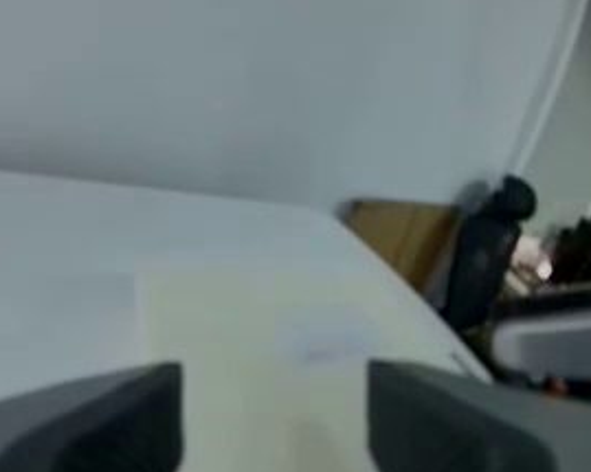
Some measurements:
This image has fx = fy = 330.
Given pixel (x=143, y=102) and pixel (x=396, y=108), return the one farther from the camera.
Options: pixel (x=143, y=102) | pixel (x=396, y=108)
pixel (x=396, y=108)
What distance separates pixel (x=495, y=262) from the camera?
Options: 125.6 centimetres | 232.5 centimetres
125.6 centimetres
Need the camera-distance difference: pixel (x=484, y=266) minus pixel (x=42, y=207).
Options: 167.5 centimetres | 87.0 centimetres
87.0 centimetres
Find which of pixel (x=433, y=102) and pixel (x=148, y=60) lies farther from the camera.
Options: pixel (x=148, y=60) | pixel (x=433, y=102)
pixel (x=433, y=102)
